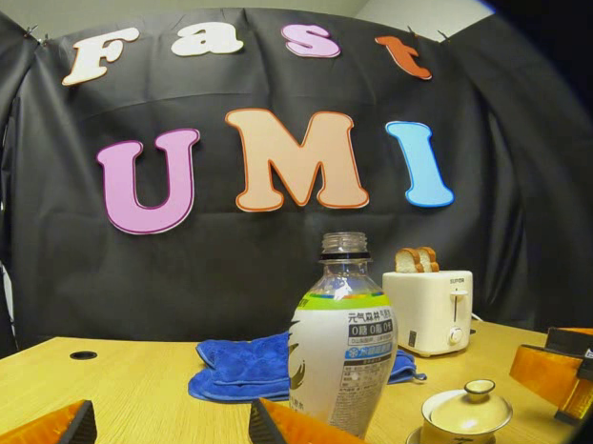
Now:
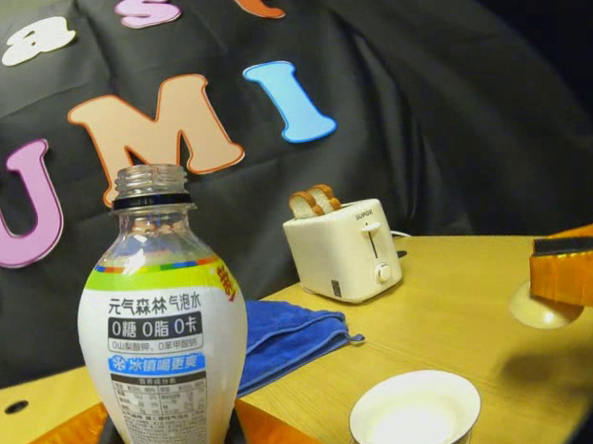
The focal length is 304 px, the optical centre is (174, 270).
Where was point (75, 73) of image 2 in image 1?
[239, 81]
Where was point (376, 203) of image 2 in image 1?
[468, 275]
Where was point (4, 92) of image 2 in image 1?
[168, 78]
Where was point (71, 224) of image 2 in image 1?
[196, 213]
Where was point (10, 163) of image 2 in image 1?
[158, 141]
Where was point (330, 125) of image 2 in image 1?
[448, 197]
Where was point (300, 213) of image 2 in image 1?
[402, 268]
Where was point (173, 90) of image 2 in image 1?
[323, 124]
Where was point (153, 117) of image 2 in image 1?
[299, 142]
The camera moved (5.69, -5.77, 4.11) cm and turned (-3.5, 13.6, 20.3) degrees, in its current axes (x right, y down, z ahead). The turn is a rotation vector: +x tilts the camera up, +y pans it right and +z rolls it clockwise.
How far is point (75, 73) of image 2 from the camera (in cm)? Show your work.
Match in image 1: (239, 81)
Lens distortion: too large to triangulate
Depth: about 59.6 cm
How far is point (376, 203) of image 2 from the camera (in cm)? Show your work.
Match in image 1: (468, 275)
Lens distortion: too large to triangulate
Depth: about 40.5 cm
